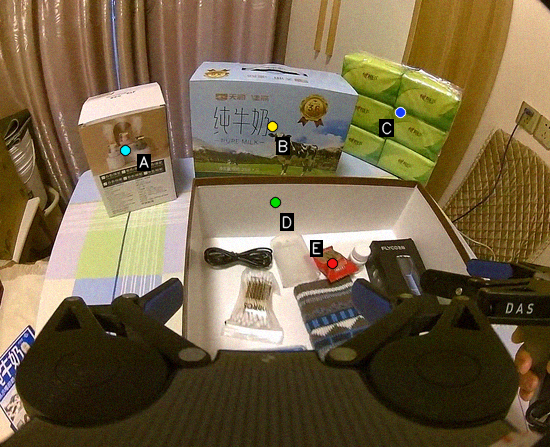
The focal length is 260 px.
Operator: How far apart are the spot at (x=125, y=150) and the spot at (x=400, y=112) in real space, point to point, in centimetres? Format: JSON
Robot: {"result_cm": 52.4}
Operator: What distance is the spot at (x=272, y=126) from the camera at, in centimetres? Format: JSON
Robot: {"result_cm": 40.7}
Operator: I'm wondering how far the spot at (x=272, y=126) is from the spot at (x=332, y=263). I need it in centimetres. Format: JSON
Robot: {"result_cm": 23.8}
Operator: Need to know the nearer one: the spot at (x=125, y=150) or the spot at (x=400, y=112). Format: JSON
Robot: {"result": "spot at (x=125, y=150)"}
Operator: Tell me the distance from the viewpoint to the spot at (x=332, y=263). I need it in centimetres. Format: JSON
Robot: {"result_cm": 34.5}
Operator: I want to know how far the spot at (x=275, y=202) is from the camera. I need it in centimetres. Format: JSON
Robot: {"result_cm": 35.3}
